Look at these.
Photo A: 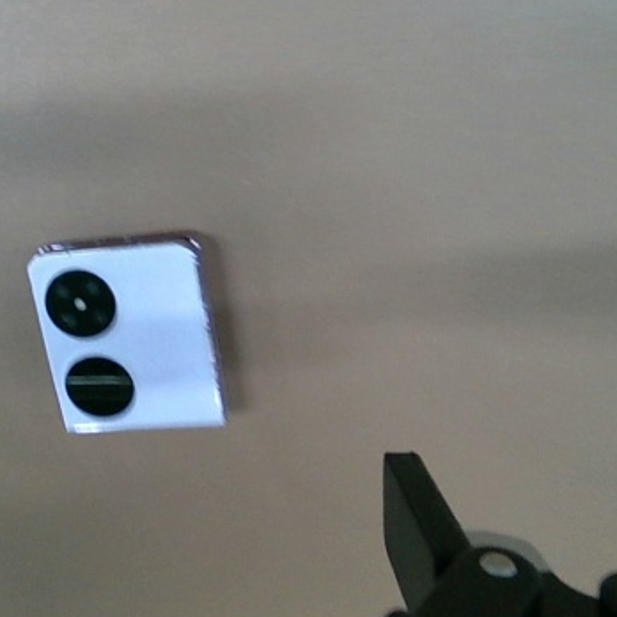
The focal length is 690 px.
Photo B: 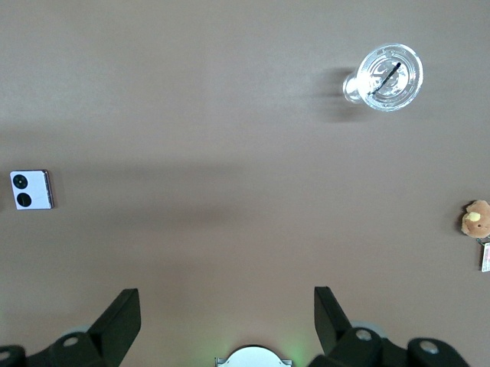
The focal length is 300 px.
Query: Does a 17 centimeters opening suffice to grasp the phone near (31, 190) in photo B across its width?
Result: Yes.
